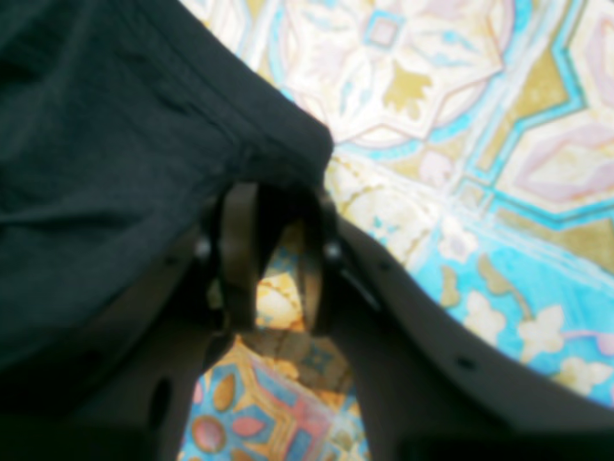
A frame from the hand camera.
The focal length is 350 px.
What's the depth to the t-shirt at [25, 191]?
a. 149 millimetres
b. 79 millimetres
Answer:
a
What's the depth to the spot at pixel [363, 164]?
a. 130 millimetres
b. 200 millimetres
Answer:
a
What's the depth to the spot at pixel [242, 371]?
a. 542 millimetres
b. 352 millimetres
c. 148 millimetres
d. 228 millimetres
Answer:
c
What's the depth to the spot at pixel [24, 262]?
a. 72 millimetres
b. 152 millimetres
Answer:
b
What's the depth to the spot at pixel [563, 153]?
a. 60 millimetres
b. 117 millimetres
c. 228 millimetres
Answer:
b
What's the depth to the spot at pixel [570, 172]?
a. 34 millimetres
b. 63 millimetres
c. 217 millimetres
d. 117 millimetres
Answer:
d
